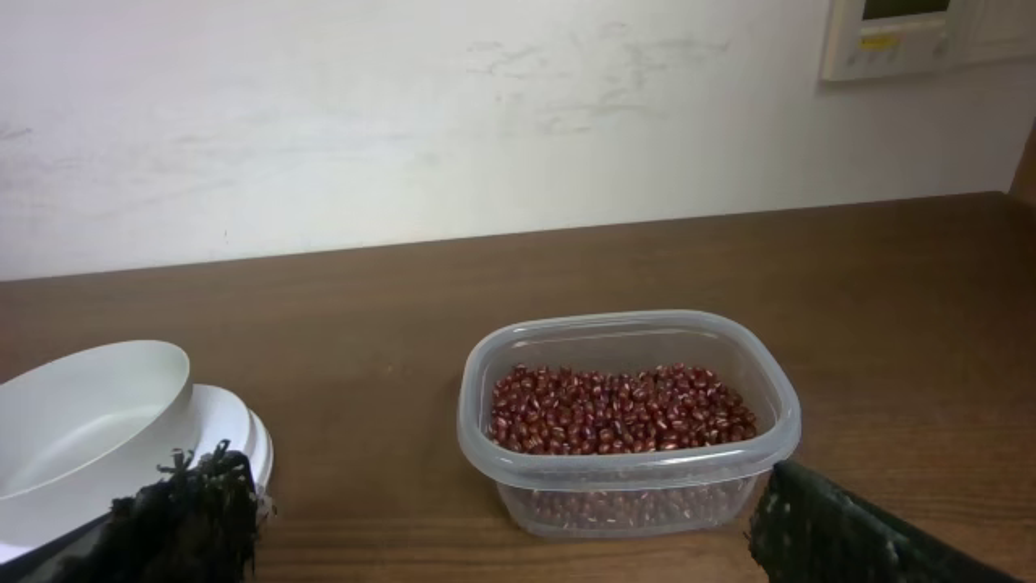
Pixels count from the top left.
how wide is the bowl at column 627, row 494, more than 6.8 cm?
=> Yes.
